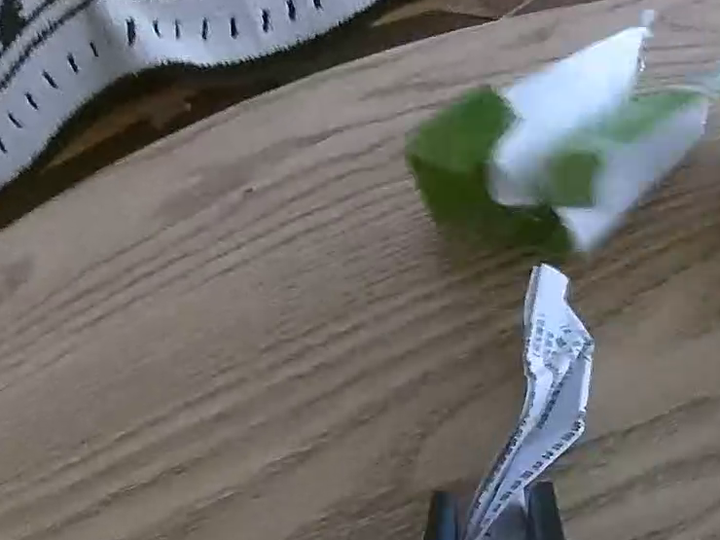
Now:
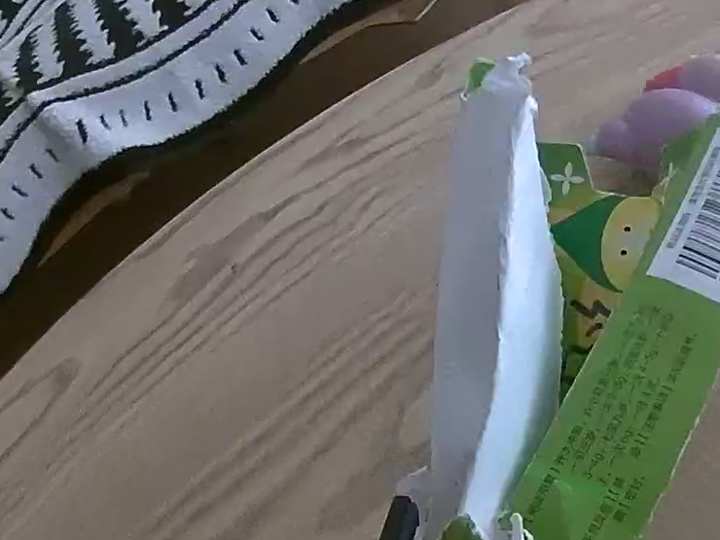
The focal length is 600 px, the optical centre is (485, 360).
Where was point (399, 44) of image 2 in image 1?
hidden
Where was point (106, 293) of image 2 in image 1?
[92, 191]
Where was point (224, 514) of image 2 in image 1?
[151, 507]
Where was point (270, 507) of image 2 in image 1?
[215, 516]
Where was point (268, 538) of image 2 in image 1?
out of view
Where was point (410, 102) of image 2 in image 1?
[509, 57]
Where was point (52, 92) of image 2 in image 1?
out of view
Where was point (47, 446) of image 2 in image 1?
out of view
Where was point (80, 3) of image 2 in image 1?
out of view
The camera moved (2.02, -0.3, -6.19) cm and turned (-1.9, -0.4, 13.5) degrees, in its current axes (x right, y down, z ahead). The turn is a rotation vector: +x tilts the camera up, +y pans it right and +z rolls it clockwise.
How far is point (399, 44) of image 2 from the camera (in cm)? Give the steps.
Same point in image 1: hidden, so can't triangulate
Depth by eye: about 119.9 cm
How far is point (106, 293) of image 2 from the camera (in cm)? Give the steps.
Same point in image 1: (92, 191)
Lens distortion: too large to triangulate
Depth by eye: about 28.1 cm
